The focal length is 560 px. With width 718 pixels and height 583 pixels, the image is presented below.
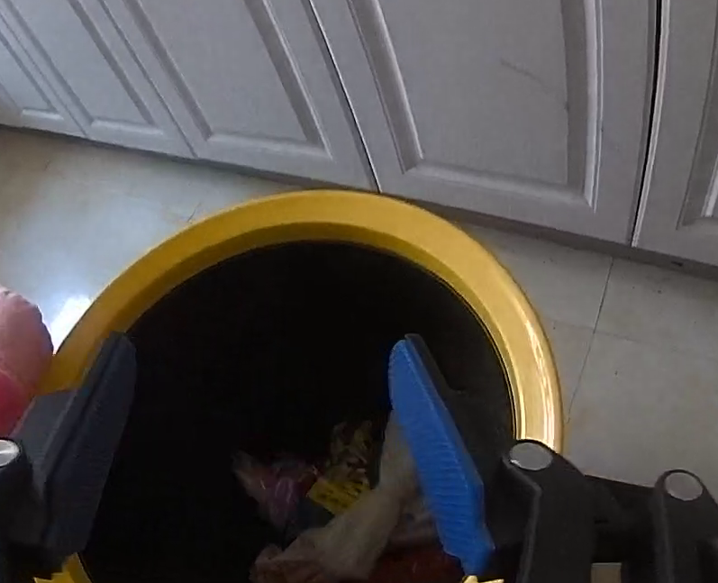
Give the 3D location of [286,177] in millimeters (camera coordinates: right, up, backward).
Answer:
(-136, 215, -1029)

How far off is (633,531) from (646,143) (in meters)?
0.569

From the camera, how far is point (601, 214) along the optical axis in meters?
0.667

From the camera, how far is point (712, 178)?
524 mm

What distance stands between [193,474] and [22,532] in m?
0.336

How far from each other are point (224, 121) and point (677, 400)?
32.58 inches

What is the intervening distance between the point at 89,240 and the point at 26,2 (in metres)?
0.554

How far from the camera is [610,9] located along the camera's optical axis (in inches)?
16.72

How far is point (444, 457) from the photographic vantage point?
0.315 feet

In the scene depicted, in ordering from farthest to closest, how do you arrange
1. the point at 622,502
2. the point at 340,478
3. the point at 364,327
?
the point at 340,478 > the point at 364,327 > the point at 622,502

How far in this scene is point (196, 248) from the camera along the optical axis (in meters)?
0.315

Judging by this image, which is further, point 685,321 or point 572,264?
point 572,264

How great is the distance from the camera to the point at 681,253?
644mm

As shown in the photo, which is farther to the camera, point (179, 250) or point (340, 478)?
point (340, 478)

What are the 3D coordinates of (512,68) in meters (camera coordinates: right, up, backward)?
(0.172, 0.230, -0.544)

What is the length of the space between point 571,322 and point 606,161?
0.831 feet

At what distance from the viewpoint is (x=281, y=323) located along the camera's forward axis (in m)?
0.364

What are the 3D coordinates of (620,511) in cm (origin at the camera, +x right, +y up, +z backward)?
(4.5, -3.8, -8.2)

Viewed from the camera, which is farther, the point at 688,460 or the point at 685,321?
the point at 685,321

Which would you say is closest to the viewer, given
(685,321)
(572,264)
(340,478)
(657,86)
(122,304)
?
(122,304)

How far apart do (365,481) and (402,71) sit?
45.7 cm

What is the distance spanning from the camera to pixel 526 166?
661 millimetres

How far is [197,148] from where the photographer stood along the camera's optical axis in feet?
3.249
